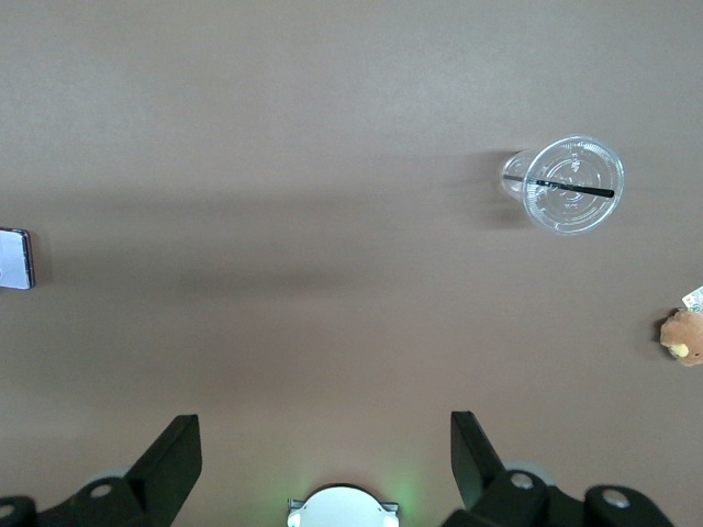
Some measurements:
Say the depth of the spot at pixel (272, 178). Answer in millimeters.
The depth is 566 mm.
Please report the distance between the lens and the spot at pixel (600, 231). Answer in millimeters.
The camera is 566 mm from the spot at pixel (600, 231).
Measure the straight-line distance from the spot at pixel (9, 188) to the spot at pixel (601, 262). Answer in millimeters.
I get 825 mm.
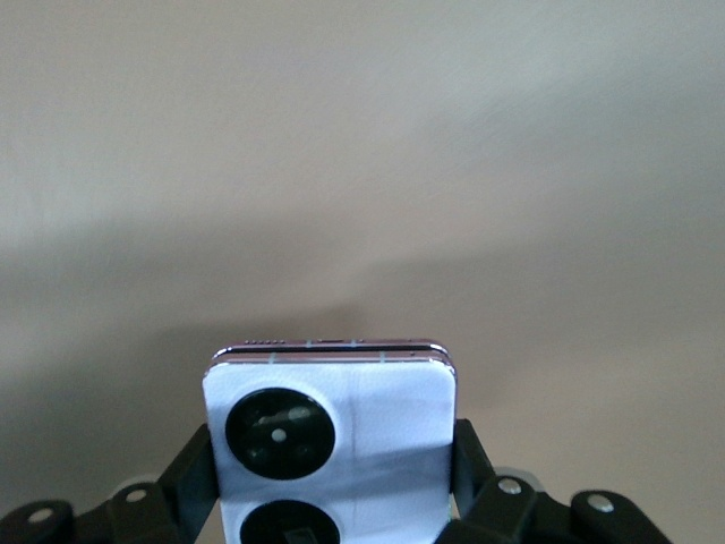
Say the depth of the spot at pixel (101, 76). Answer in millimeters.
The depth is 201 mm.
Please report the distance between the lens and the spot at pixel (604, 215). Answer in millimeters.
The camera is 235 mm from the spot at pixel (604, 215).
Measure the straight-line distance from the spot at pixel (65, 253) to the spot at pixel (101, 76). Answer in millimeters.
I get 88 mm.
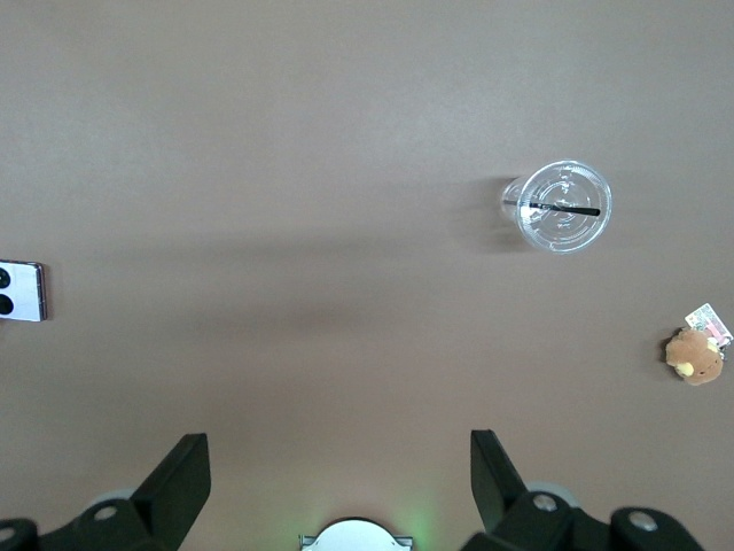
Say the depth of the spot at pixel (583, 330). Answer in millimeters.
The depth is 633 mm.
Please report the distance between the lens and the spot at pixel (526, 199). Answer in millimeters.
The camera is 476 mm from the spot at pixel (526, 199).
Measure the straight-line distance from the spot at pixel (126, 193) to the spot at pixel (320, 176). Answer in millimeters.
I get 274 mm.
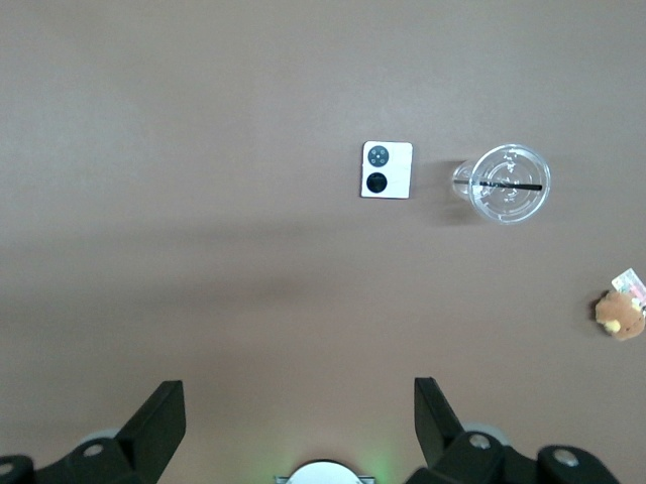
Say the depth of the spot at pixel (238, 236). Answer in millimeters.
The depth is 639 mm.
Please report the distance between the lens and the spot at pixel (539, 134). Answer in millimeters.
The camera is 591 mm from the spot at pixel (539, 134).
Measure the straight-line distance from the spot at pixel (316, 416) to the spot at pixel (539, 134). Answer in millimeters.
I get 598 mm.
